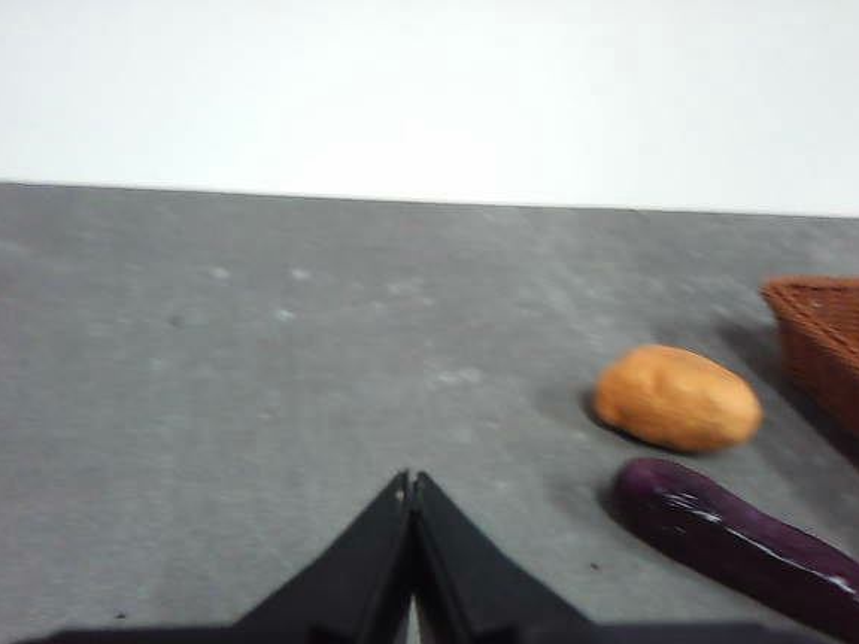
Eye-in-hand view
Current distance from fingertips to the potato at <673, 398>? Round it.
About 30 centimetres straight-line.

Current distance from fingertips to the dark purple eggplant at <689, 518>? Round it.
About 25 centimetres straight-line.

Current distance from fingertips to the basket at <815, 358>? Round it.
About 42 centimetres straight-line.

